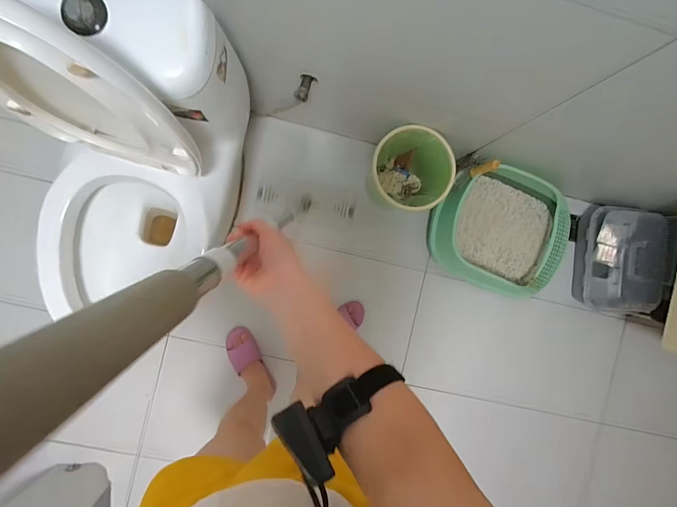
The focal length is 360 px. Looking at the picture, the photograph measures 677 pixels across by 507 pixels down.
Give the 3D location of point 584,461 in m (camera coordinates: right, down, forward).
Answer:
(0.867, 0.735, 1.284)

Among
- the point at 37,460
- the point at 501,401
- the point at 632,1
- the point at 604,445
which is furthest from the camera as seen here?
the point at 501,401

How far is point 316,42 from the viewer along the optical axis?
99.1 cm

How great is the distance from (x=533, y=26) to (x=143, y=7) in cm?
92.5

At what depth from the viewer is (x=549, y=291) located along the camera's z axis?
131.7cm

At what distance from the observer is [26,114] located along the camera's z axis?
0.615 m

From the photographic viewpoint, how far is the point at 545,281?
112.8 centimetres

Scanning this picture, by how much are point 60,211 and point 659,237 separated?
1.541 m

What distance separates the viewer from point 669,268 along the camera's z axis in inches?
40.05

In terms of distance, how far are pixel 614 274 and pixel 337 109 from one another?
39.23 inches

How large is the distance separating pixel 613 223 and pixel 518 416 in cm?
79.6

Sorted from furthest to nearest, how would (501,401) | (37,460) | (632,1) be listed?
(501,401) > (37,460) > (632,1)

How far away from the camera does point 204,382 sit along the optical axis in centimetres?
120.7

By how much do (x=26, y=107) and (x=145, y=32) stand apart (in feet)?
0.782

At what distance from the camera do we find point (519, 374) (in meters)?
1.419

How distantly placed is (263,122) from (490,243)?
2.684 feet

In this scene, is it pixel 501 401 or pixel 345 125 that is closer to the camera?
pixel 345 125

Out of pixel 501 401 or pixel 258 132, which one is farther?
pixel 501 401

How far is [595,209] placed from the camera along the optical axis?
3.893 feet

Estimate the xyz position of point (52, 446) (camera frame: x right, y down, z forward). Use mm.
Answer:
(-840, 568, 1068)

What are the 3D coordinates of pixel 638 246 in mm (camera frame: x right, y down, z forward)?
(917, -21, 1109)

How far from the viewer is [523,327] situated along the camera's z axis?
139.8 centimetres

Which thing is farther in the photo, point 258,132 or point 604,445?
point 604,445
